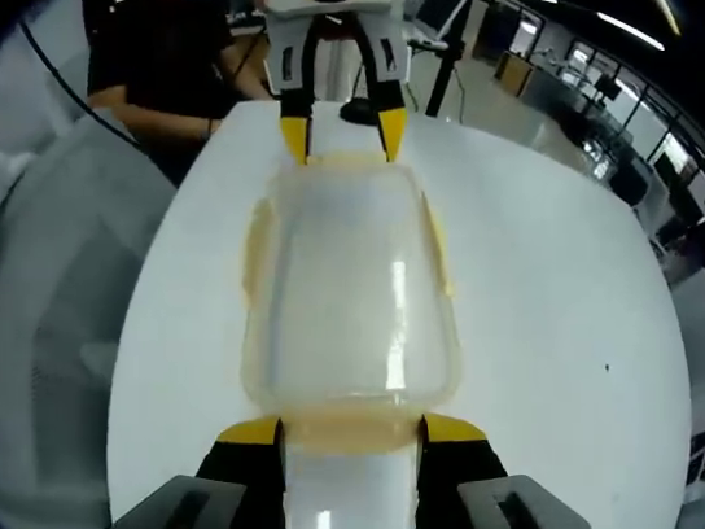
The range from the camera to the container at (347, 292) is nineteen centimetres.
The distance from the camera to the spot at (411, 493) is sixteen centimetres.
Relative to the camera, the table at (554, 331) sits at a depth of twenty-six centimetres.
